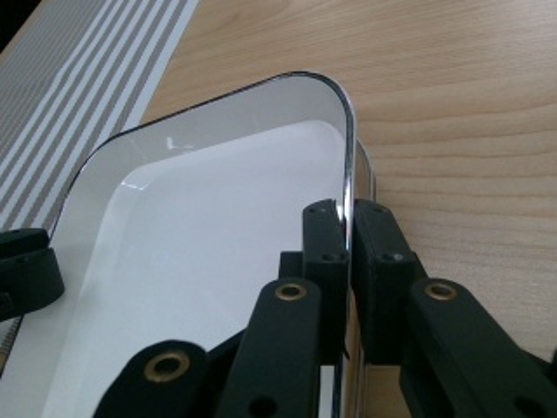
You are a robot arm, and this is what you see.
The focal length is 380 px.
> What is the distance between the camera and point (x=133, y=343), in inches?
6.5in
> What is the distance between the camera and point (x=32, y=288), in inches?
6.3in
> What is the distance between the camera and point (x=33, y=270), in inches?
6.3in
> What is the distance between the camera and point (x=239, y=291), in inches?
5.5in
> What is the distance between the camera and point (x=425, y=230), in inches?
5.3in
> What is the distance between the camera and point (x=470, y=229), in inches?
5.0in
